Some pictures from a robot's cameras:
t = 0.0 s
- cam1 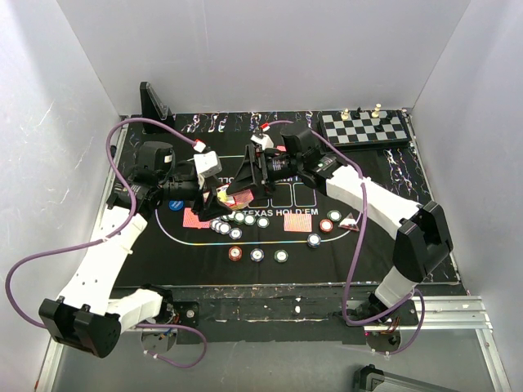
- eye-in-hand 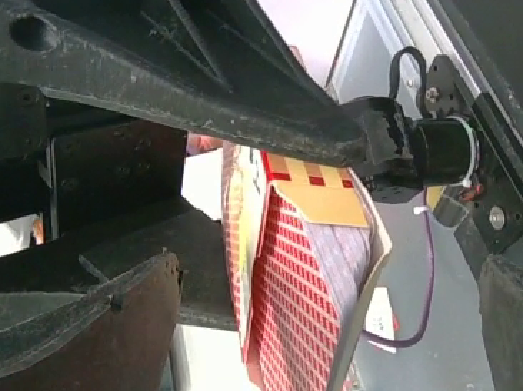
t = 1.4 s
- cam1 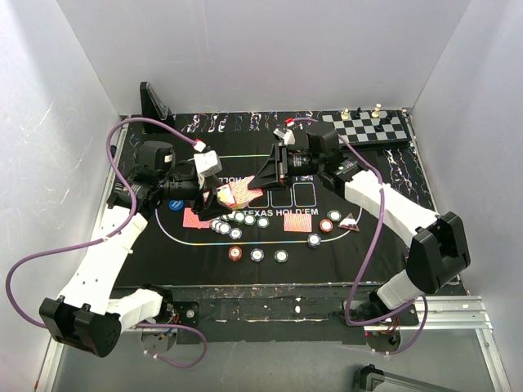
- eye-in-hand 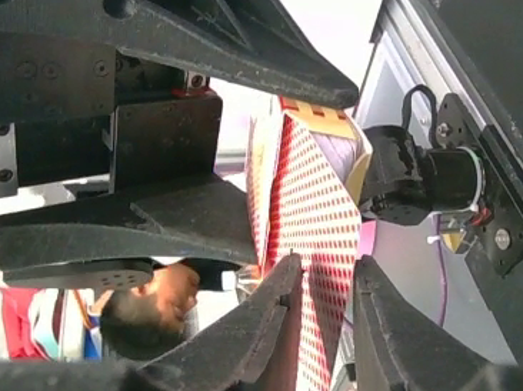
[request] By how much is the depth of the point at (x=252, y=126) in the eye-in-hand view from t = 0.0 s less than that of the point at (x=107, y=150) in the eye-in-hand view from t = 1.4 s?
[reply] 105 mm.
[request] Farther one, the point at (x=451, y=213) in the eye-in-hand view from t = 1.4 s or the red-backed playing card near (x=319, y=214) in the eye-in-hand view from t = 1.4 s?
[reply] The point at (x=451, y=213) in the eye-in-hand view from t = 1.4 s.
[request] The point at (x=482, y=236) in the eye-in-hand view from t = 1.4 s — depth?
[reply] 537 mm.
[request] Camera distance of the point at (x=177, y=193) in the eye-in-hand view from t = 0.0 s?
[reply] 223 mm.
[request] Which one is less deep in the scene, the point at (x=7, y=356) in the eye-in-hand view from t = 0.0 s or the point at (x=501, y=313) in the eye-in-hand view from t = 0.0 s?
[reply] The point at (x=7, y=356) in the eye-in-hand view from t = 0.0 s.
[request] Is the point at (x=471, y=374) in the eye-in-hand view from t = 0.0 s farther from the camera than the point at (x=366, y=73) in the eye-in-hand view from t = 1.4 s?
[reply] No.
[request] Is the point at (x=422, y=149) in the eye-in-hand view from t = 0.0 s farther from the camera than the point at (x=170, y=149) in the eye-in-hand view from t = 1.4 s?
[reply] Yes.
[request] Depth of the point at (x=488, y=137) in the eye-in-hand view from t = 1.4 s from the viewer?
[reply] 524 mm.
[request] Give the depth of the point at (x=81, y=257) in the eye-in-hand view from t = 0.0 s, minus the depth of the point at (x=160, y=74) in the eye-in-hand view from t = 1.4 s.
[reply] -46 mm.
